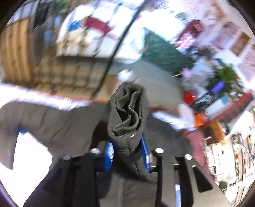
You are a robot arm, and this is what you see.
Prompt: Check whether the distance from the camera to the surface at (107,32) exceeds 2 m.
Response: no

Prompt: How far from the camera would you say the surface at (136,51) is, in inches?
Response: 50.7 in

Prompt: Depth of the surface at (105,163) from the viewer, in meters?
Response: 0.062 m

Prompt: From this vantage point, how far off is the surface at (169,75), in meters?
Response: 2.434 m

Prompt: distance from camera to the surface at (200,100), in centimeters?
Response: 157.2 cm

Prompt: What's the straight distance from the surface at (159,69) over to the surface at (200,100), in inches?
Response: 51.3 in

